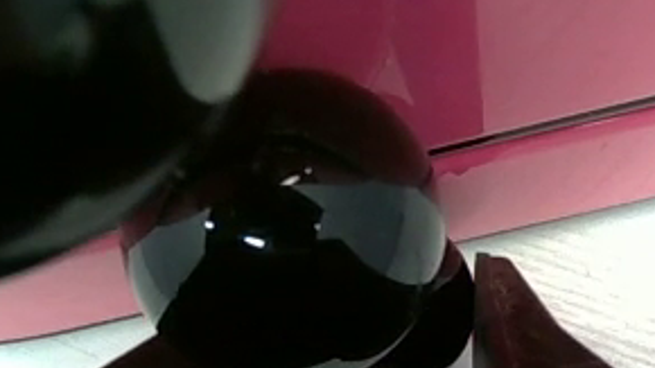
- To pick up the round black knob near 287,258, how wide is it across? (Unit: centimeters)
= 3.3
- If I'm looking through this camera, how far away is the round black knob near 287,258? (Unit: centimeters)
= 8.8
